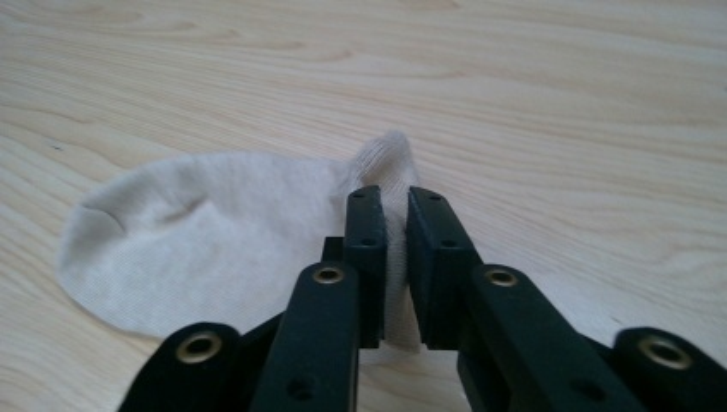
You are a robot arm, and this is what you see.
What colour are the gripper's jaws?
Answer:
Black
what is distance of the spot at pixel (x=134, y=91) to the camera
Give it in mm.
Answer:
218 mm
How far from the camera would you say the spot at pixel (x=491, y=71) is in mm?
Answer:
197 mm
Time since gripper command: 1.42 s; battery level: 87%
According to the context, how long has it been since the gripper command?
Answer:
1.42 s
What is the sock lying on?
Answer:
A wood-grain tabletop
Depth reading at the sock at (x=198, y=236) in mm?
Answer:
152 mm
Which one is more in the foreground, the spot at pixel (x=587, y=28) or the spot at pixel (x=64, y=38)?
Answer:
the spot at pixel (x=587, y=28)
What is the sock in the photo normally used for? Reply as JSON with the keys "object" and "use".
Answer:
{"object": "sock", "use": "worn on the foot to keep it warm and comfortable"}
